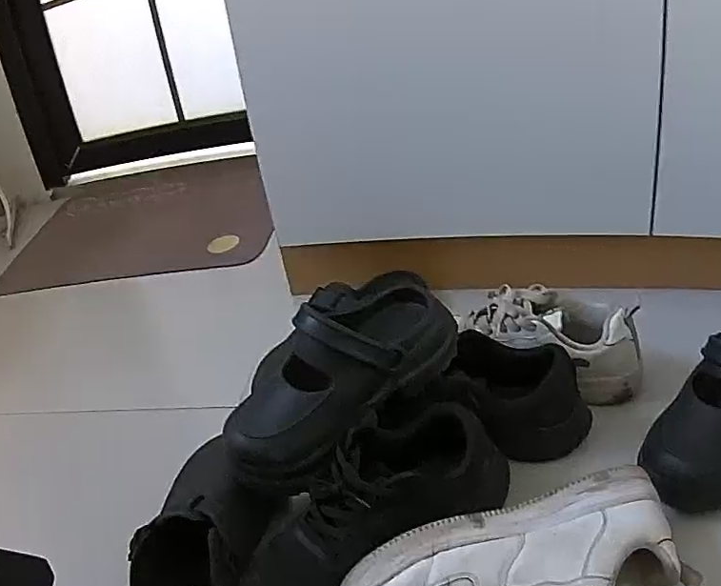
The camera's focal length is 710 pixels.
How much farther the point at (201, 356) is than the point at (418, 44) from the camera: 7.5 in.
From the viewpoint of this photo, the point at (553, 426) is 26.4 in away.
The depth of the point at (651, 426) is 25.7 in.
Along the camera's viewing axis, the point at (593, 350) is 27.5 in out.
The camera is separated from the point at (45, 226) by 57.4 in.
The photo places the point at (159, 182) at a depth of 58.3 in.
